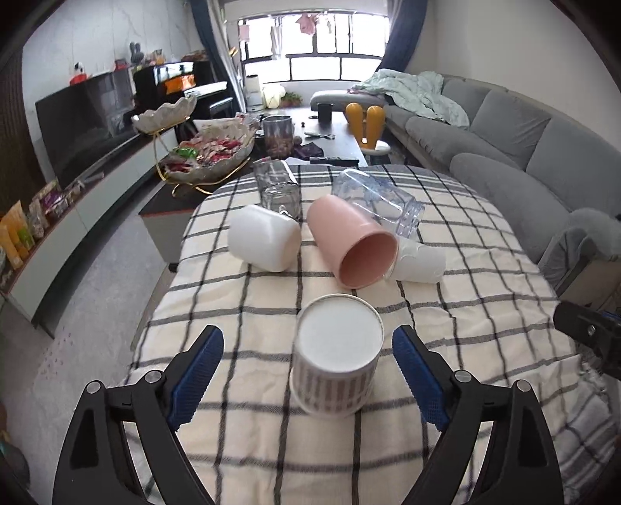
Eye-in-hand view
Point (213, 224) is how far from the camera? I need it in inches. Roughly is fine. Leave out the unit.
14
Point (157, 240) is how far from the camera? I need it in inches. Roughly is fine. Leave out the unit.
25
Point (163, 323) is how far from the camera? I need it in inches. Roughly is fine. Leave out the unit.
9
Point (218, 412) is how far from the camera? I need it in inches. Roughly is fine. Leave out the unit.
7
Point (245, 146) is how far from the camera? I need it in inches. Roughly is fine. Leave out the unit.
24
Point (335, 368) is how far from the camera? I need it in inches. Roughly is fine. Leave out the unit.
4
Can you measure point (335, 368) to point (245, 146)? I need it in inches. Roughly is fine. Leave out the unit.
25
